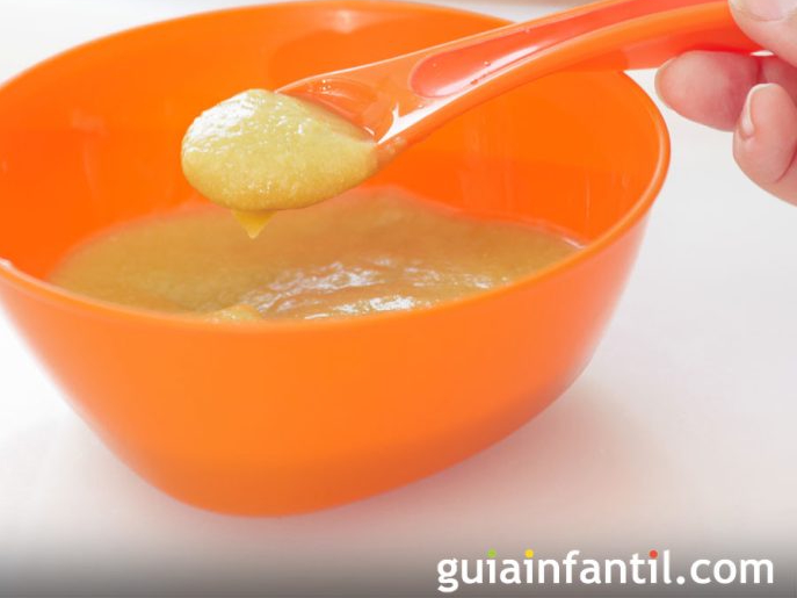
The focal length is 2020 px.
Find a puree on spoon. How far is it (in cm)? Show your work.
Pixel: (274, 155)
Endpoints: (181, 157), (376, 152)
Size in pixels = √((376 − 181)² + (157 − 152)²) = 195 px
True size ≈ 3.8 cm
Depth = focal length × true size ÷ size in pixels = 2020 × 3.8 ÷ 195 = 39.4 cm
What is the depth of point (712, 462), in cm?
37.2
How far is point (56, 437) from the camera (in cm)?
38.3
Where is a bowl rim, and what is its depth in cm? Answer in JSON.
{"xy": [285, 326], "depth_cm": 32.2}
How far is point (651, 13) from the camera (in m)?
0.399
